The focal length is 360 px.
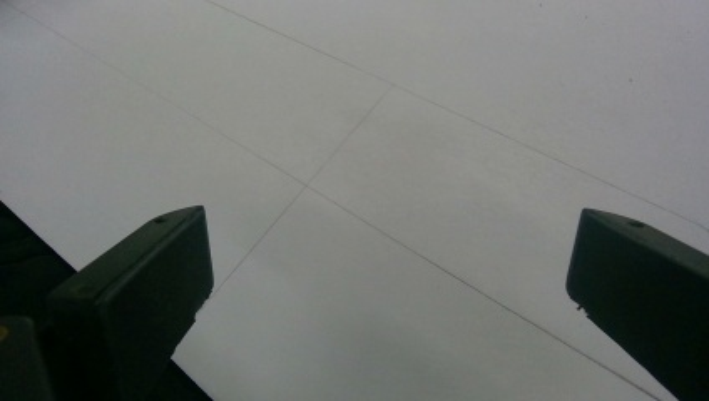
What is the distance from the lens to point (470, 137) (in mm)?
220

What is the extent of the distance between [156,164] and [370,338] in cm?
16.4

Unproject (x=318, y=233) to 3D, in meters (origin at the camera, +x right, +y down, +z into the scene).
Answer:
(-0.019, 0.018, 0.197)

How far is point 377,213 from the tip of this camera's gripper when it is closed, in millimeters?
88

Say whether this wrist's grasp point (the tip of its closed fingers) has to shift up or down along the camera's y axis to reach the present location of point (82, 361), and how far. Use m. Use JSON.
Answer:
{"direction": "down", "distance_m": 0.018}

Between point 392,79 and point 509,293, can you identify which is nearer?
point 509,293

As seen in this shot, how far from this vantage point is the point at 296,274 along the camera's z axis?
0.187m

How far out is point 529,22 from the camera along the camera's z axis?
264 millimetres

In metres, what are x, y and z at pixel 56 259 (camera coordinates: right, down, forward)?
(-0.163, 0.033, 0.198)

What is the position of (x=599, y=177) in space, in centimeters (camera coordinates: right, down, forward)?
(13.7, -1.2, 20.2)

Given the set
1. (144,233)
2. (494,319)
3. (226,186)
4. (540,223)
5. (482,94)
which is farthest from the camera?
(482,94)

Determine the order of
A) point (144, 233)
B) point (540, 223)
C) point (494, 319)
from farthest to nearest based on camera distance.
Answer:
point (540, 223), point (494, 319), point (144, 233)

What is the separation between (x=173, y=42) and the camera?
0.899 ft

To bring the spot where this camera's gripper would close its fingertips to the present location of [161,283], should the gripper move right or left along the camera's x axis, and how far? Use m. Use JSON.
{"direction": "left", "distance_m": 0.045}

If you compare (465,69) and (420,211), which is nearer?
(420,211)

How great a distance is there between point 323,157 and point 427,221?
7.2 cm

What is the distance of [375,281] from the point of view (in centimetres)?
18.3

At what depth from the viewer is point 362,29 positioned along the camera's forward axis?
0.270 meters

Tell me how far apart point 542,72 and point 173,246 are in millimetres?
252

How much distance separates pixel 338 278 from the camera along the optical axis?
0.184 meters

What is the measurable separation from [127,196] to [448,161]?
0.190 meters

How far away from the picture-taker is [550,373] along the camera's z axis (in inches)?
6.27

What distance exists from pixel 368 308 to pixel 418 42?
190 millimetres

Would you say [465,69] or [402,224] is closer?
[402,224]

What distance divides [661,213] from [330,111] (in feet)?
0.637

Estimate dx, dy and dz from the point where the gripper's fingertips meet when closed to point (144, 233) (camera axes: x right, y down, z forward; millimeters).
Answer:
(-51, 0, -40)

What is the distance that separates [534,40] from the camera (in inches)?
10.05
